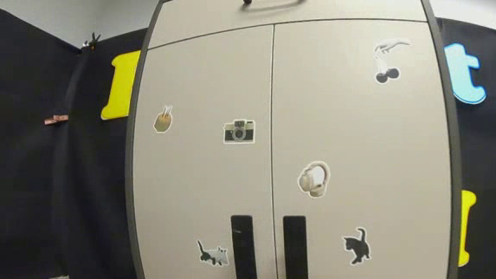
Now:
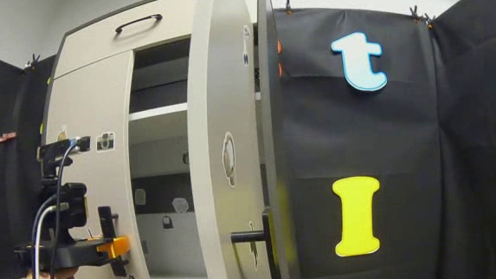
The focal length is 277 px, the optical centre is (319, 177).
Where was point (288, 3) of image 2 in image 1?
hidden
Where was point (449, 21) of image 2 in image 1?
out of view
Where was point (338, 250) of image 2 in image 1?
hidden
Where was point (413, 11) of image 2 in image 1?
out of view
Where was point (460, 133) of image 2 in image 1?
out of view
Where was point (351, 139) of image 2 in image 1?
hidden
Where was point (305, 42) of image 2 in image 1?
hidden
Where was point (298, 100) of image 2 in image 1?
hidden
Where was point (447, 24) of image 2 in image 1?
out of view
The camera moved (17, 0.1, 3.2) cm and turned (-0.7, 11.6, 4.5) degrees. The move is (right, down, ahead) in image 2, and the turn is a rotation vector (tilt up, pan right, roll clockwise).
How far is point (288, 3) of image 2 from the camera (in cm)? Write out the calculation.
Same point in image 1: hidden, so can't triangulate
Estimated depth: about 97.9 cm
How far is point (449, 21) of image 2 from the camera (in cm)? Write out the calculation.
Same point in image 1: out of view, so can't triangulate
Estimated depth: about 90.3 cm
